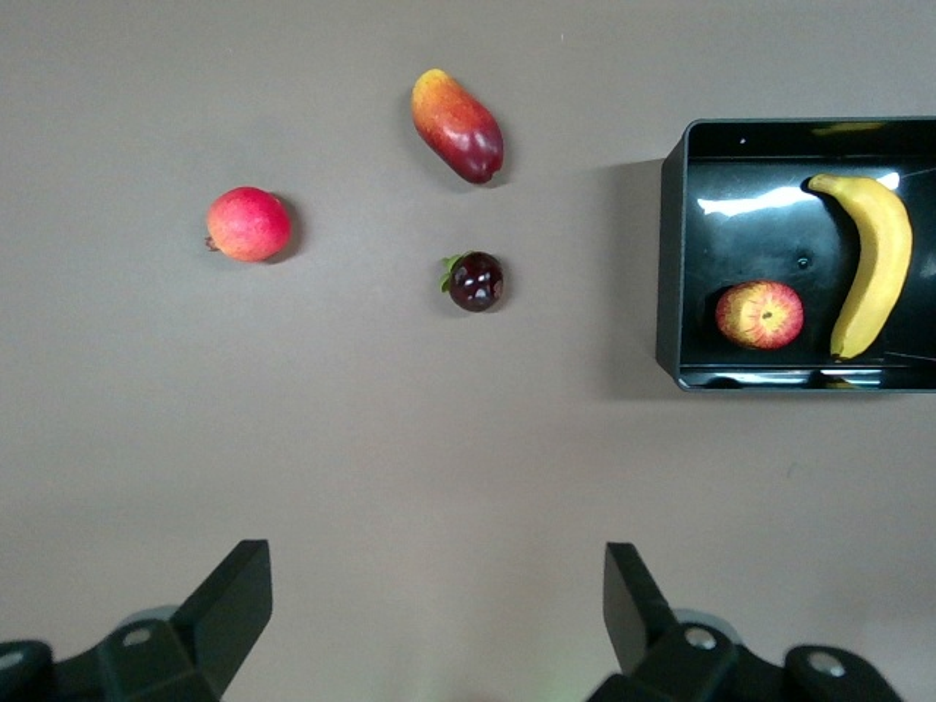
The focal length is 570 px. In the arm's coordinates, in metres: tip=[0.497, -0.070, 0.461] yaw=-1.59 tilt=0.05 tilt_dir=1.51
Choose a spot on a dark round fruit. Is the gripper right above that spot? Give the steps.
Dark round fruit: pixel (473, 281)
Where the gripper would land: (486, 376)
Gap right in the image ~ -0.010 m
Gap up in the image ~ 0.103 m
Image right, in the arm's axes = (cos(yaw), sin(yaw)) = (cos(-1.59), sin(-1.59)) = (-0.019, -1.000)
Image up, in the arm's axes = (-sin(yaw), cos(yaw)) = (1.000, -0.019)
Move = gap right * image right + gap up * image up = -0.010 * (-0.019, -1.000) + 0.103 * (1.000, -0.019) = (0.103, 0.008) m
Goal = tip + move = (0.497, -0.070) + (0.103, 0.008) = (0.600, -0.062) m
Distance to move = sqrt(0.103**2 + 0.008**2) = 0.103 m
Lined up (within 0.02 m)? 0.103 >= 0.02, so no
